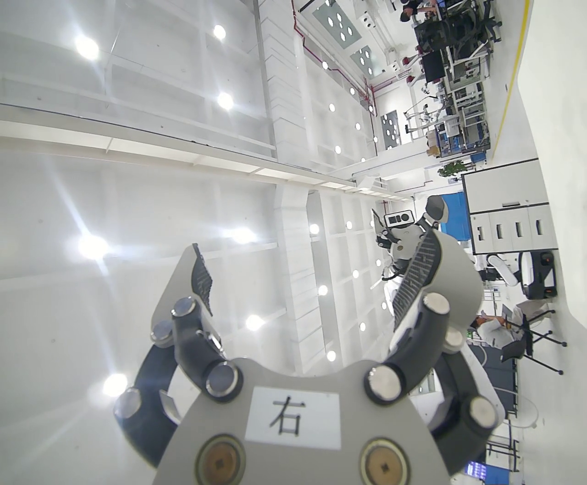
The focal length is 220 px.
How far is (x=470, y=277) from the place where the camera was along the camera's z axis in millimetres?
93

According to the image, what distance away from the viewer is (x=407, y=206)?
272.25 inches

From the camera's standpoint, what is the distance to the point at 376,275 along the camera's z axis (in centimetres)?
709.0
